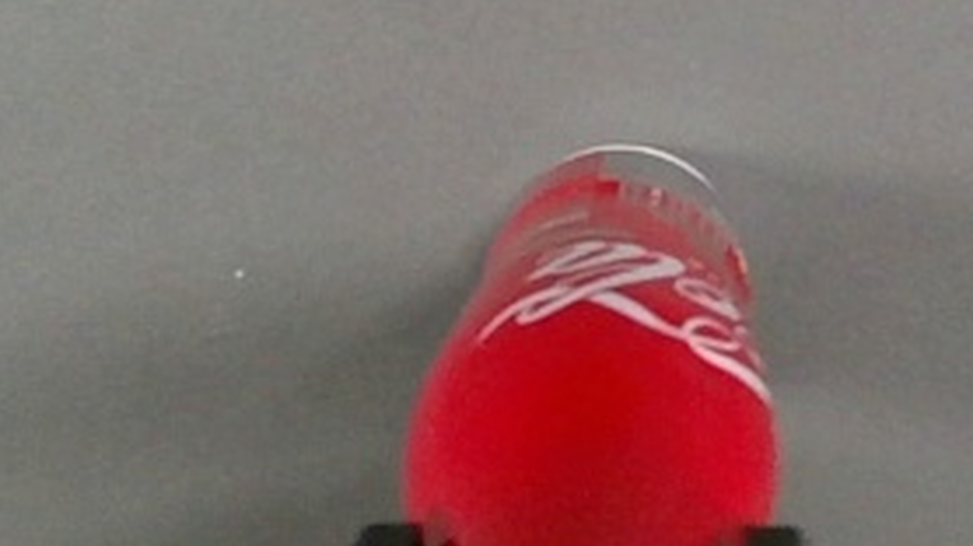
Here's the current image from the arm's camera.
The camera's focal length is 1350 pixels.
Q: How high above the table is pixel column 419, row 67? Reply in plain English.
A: Measured up from the table, pixel column 419, row 67 is at 0.000 m.
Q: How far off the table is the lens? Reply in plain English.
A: The camera is 0.279 m above the table.
